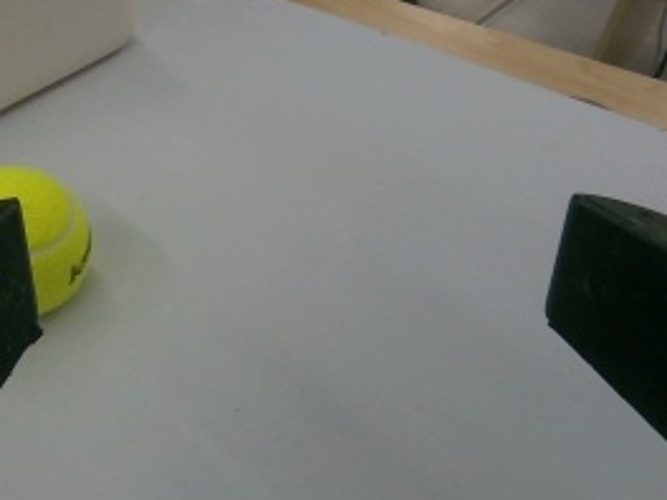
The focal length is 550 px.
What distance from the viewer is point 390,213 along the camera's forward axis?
11.85 inches

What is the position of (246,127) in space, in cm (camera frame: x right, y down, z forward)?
(-5.6, -7.8, 34.2)

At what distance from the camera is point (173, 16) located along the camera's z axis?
43.7 cm

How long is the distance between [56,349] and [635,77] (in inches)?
17.17

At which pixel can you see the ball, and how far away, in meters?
(46, 231), 0.204 meters

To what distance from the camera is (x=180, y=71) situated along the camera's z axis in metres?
0.38

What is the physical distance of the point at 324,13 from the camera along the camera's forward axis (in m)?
0.45

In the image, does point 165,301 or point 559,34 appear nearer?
point 165,301

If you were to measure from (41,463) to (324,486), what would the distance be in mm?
107

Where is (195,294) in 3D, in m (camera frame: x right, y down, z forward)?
(-0.065, 0.021, 0.254)

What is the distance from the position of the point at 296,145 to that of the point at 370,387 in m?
0.16

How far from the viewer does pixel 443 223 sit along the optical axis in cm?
29.8

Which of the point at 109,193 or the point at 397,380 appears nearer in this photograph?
the point at 397,380

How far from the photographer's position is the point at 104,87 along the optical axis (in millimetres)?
363

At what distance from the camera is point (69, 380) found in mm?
219

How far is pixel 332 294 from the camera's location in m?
0.26

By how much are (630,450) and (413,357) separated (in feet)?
0.27

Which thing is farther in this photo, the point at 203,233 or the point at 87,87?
the point at 87,87
